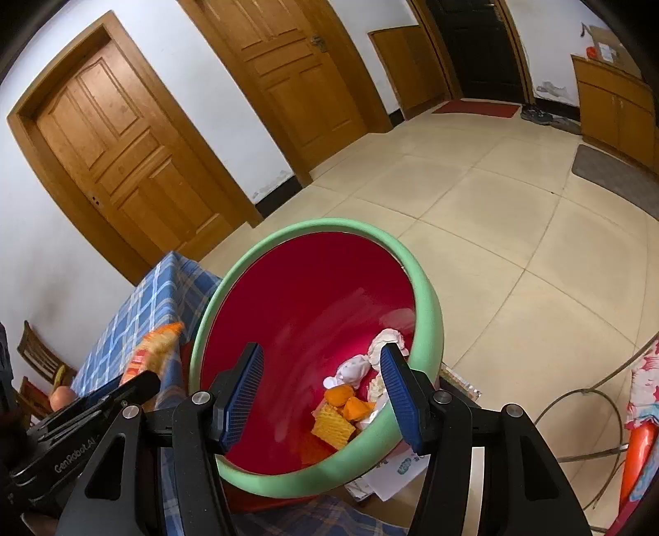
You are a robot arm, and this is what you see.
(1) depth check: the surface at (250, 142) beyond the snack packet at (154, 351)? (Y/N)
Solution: Y.
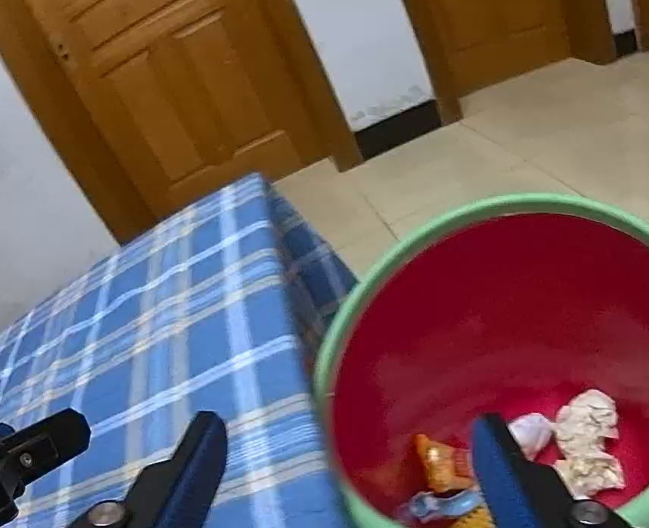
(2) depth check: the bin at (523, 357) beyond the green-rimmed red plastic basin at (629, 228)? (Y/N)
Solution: Y.
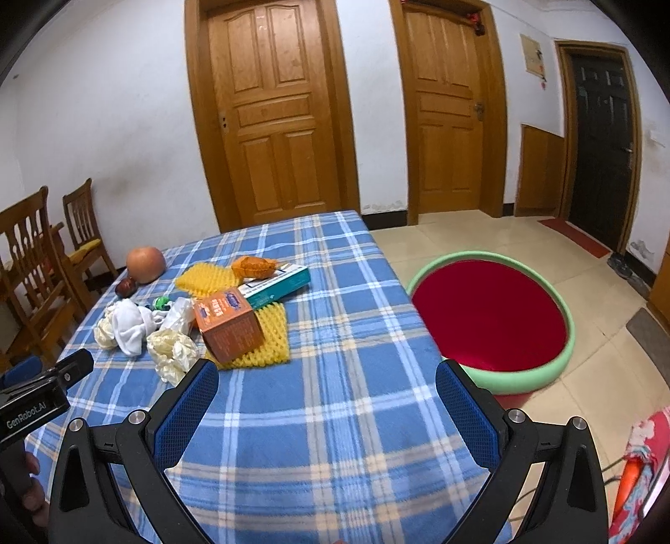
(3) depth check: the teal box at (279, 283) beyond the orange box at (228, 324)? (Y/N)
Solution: Y.
